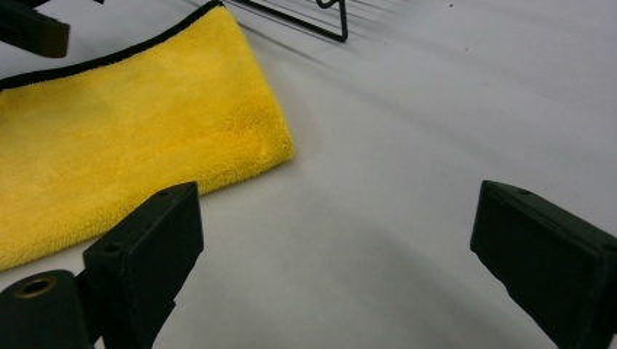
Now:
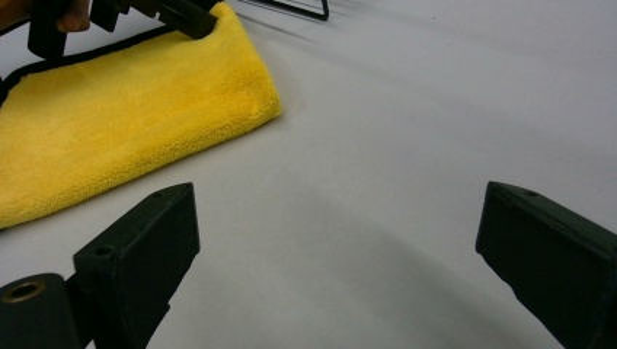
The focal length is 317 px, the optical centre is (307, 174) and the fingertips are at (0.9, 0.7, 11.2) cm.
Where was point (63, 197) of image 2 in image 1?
[38, 247]
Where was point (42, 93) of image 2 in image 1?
[20, 112]
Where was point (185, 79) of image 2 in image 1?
[183, 107]
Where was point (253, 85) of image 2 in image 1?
[262, 123]
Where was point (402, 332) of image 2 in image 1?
out of view
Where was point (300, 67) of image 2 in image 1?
[314, 98]
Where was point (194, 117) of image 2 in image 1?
[193, 157]
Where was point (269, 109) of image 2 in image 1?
[280, 154]
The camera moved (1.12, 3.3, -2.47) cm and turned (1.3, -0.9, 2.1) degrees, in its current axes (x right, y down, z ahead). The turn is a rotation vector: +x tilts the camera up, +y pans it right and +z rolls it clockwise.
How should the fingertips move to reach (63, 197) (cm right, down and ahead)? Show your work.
Match in image 1: (38, 247)
Lens distortion: small
Without the rotation = (38, 247) rotated by (-1.3, 0.9, -2.1) degrees = (48, 263)
Disparity in y = 263 - 197 = 66 px
Pixels from centre = 263 - 174 = 89 px
Depth = (focal length × move down - pixels from centre × move ahead) / disparity = (317 × 3.3 - 89 × (-2.47)) / 66 = (1046.1 - (-219.83)) / 66 = 1265.93 / 66 = 19.2 cm
Right of the camera ≈ -15.0 cm
Down from the camera ≈ 1.4 cm
Offset = (right, down, depth) - fingertips = (-15.0, 1.4, 19.2) - (0.9, 0.7, 11.2) = (-15.9, 0.7, 8.0) cm
Between the fingers? no
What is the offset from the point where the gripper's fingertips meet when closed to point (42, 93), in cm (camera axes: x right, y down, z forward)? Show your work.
Match in image 1: (20, 112)
Lens distortion: small
Without the rotation = (20, 112) rotated by (-1.3, 0.9, -2.1) degrees = (28, 131)
Disparity in y = 131 - 93 = 38 px
Pixels from centre = 131 - 174 = -43 px
Depth = (focal length × move down - pixels from centre × move ahead) / disparity = (317 × 3.3 - (-43) × (-2.47)) / 38 = (1046.1 - 106.21) / 38 = 939.89 / 38 = 24.7 cm
Right of the camera ≈ -20.8 cm
Down from the camera ≈ -6.4 cm
Offset = (right, down, depth) - fingertips = (-20.8, -6.4, 24.7) - (0.9, 0.7, 11.2) = (-21.7, -7.1, 13.5) cm
Between the fingers? no
